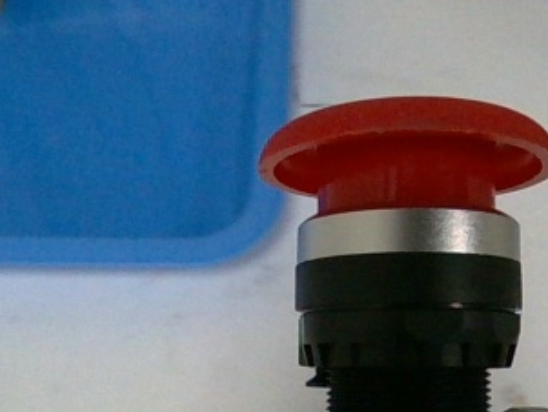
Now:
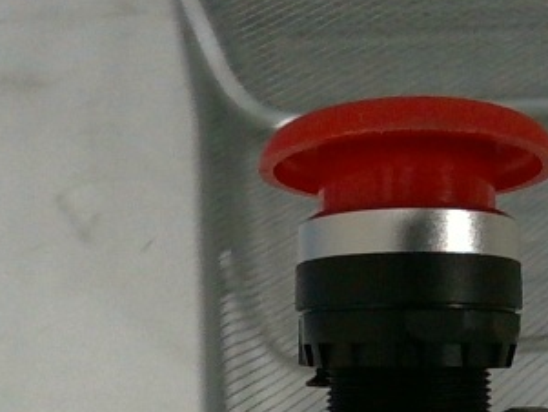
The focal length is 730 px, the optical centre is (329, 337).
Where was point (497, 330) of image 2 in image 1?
on the gripper
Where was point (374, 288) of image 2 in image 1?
moved
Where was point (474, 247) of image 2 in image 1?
moved
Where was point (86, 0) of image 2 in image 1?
out of view
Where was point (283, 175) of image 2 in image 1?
on the gripper
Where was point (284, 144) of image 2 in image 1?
on the gripper
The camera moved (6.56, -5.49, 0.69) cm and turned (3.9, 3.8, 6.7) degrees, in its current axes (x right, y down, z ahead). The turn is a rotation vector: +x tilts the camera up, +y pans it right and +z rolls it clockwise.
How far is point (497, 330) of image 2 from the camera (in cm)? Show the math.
Same point in image 1: it moves with the camera, so can't triangulate
Depth ≈ 8.2 cm
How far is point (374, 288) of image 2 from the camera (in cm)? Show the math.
Same point in image 1: it moved, so can't triangulate
Depth ≈ 7.9 cm
